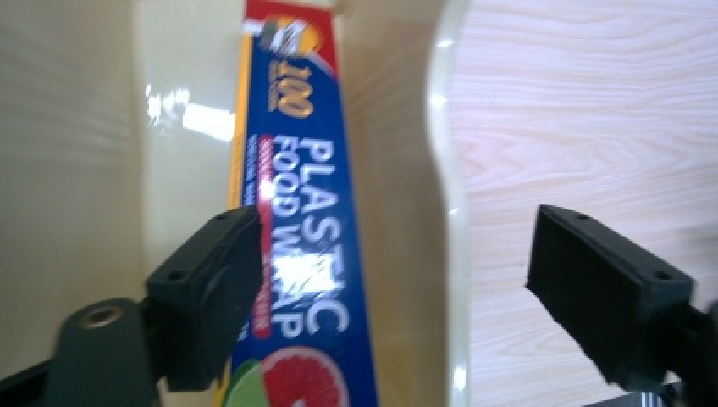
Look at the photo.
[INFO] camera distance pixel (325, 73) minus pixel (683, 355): 12 centimeters
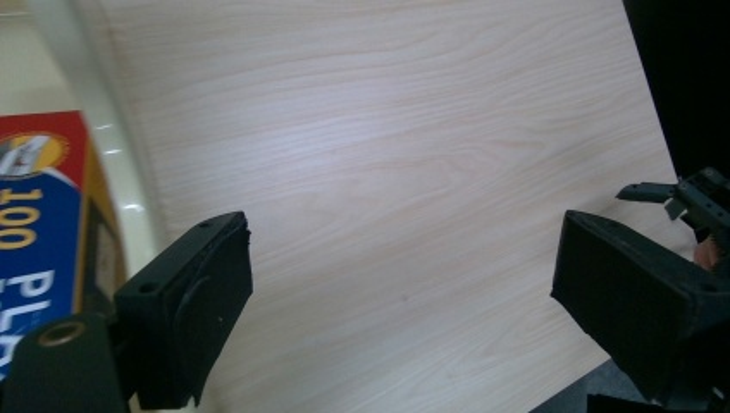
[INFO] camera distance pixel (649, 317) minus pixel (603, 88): -36 centimeters
